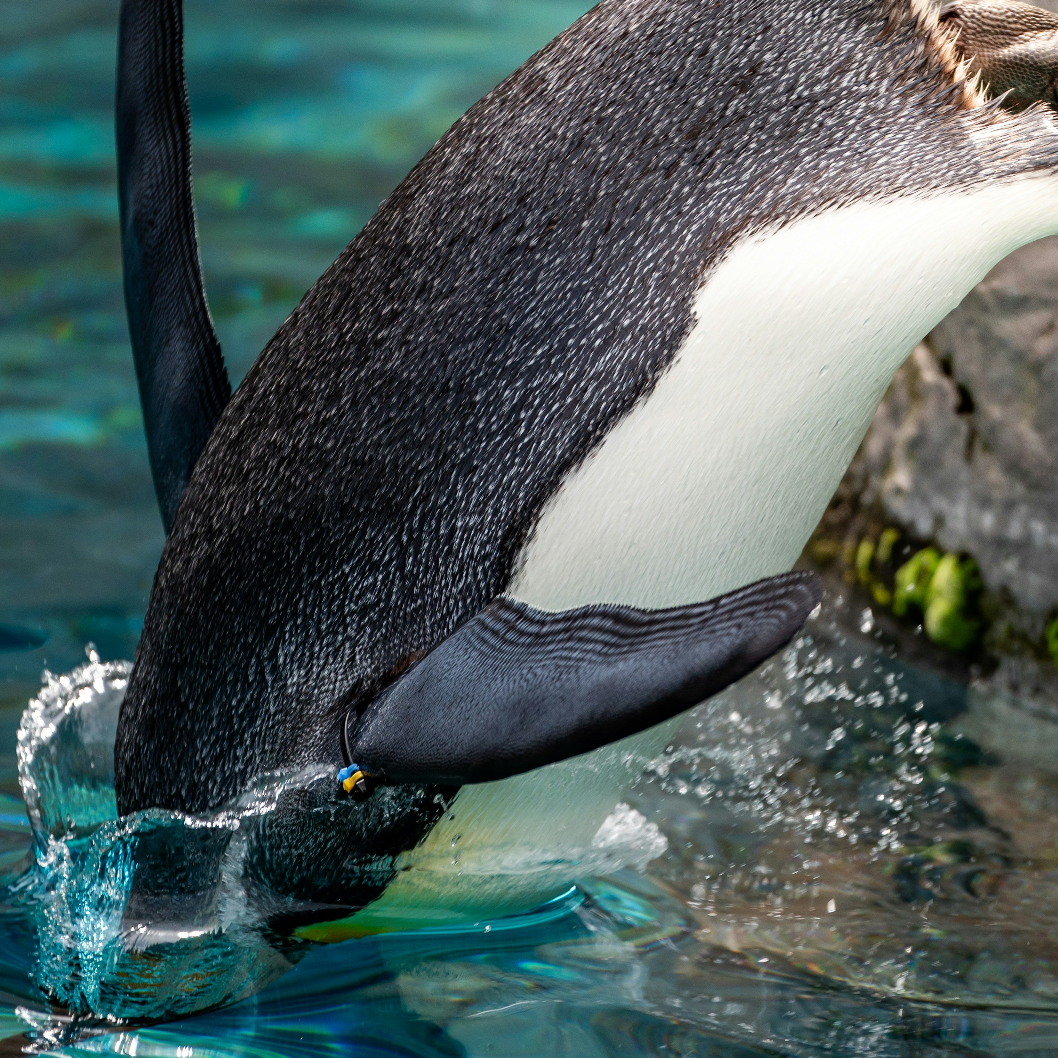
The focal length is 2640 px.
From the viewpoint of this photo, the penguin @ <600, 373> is 43.2 in away.
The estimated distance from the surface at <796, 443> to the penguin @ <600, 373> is 3.5 in.
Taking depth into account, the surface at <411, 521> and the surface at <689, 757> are 13.6 in apart.
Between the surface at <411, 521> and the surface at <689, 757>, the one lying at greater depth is the surface at <689, 757>.
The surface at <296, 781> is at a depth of 43.1 in.
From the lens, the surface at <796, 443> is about 43.7 in away.
